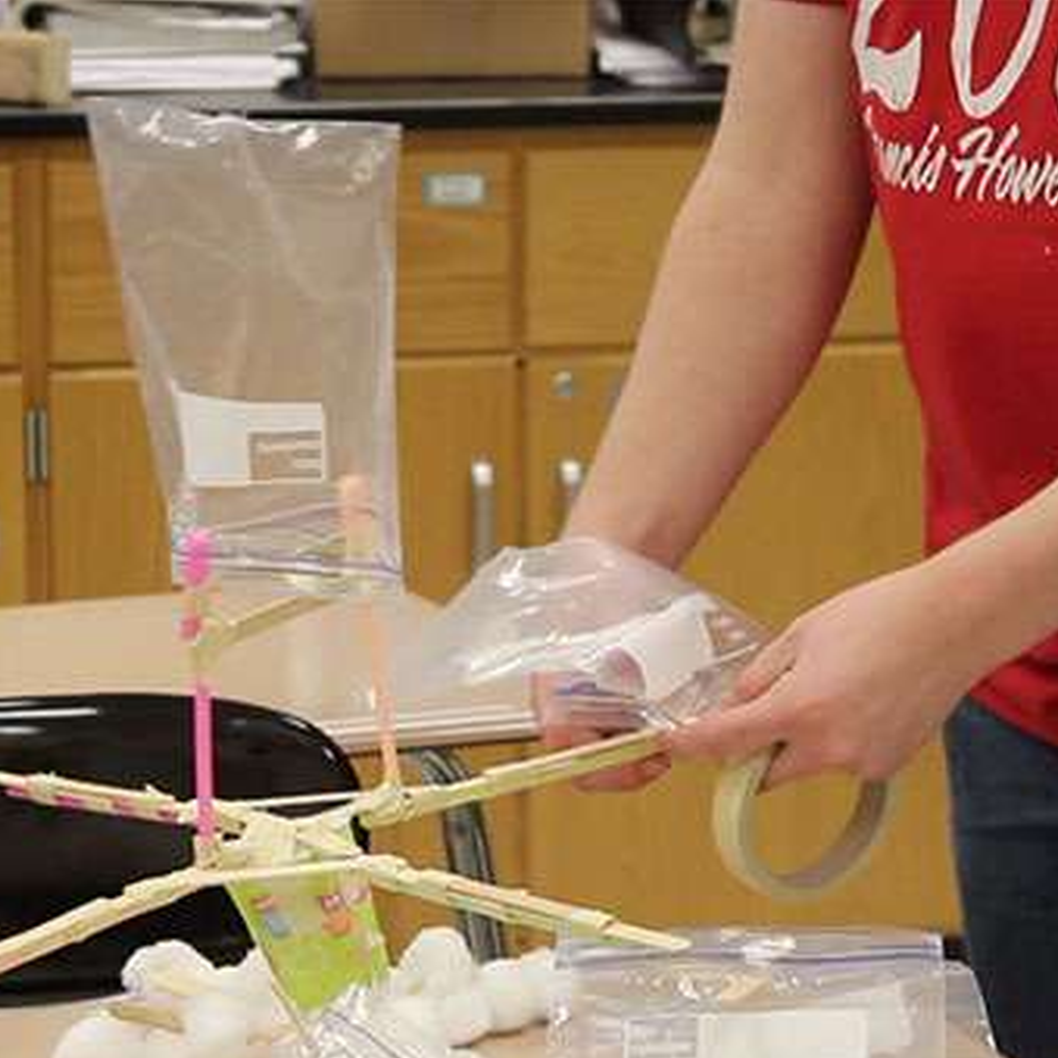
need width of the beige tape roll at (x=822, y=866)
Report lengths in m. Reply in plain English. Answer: Side to side, the width of the beige tape roll at (x=822, y=866) is about 0.09 metres.
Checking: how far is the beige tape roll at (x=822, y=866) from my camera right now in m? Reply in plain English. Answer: The beige tape roll at (x=822, y=866) is at a depth of 2.52 metres.
